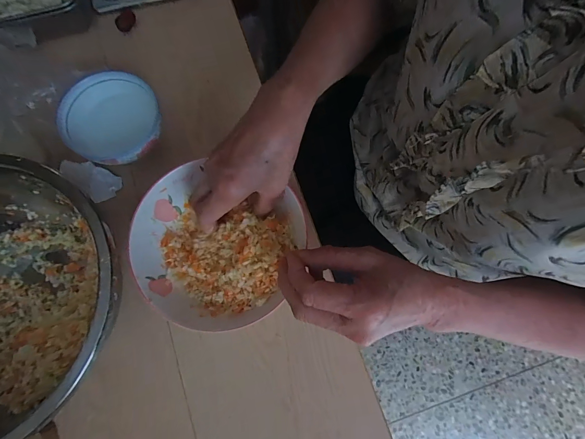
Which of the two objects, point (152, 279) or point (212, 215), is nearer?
point (212, 215)

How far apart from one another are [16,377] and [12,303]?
81mm

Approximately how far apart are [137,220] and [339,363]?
27.6 centimetres

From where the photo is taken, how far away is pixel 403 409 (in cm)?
89.0

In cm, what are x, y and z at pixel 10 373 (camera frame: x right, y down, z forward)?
(-28.5, 15.5, 30.9)

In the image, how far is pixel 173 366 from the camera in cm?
35.5

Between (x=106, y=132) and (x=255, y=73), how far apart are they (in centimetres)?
19.8

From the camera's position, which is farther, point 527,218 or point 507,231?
point 507,231

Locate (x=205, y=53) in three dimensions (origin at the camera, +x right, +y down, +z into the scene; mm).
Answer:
(-120, -229, 421)

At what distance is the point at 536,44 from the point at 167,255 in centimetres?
35.5

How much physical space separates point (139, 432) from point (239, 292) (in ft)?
0.617

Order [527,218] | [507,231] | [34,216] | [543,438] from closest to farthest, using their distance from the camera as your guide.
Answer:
1. [527,218]
2. [507,231]
3. [34,216]
4. [543,438]

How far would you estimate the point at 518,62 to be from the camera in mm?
195

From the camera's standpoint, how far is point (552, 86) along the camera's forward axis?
18.8 centimetres

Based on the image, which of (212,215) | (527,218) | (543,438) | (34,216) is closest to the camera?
(527,218)

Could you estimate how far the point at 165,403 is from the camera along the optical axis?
13.34 inches

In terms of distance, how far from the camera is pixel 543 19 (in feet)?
0.605

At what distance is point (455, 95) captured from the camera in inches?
9.37

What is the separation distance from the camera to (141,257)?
1.026ft

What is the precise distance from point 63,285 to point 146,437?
0.189 m

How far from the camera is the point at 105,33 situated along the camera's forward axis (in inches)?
16.44

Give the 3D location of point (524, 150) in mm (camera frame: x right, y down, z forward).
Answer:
(160, -48, 211)

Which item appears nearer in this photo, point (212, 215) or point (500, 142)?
point (500, 142)
